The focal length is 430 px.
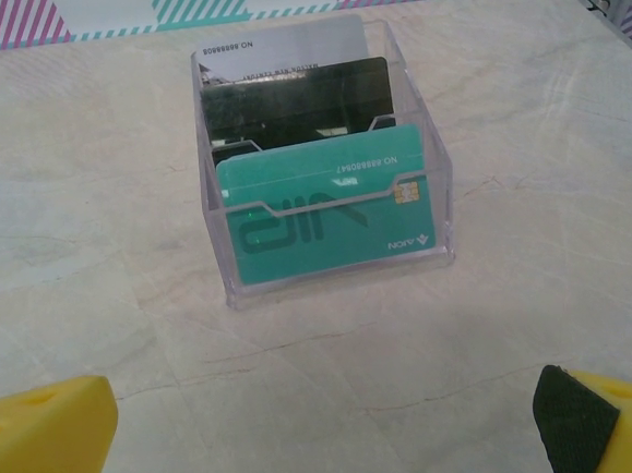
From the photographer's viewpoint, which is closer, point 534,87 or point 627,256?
point 627,256

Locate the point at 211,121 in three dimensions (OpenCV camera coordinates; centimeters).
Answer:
(-4.7, -5.2, 19.2)

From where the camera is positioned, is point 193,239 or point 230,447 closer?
point 230,447

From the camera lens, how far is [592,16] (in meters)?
0.333

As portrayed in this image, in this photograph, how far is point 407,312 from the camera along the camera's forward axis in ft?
0.606

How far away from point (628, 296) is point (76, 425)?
0.668 feet

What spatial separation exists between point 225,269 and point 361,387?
3.06 inches

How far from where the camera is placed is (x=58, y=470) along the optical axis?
0.247ft

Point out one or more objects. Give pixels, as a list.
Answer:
- clear box (326, 179)

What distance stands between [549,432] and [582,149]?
203 mm

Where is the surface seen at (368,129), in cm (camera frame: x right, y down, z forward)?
(2.4, -4.9, 19.6)

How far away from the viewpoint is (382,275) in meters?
0.197

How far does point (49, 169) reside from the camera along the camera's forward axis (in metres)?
0.270

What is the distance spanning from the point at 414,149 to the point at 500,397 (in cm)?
10.5

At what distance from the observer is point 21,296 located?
0.209 meters

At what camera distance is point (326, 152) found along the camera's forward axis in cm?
18.5

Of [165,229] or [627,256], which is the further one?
[165,229]

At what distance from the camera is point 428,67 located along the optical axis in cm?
30.7
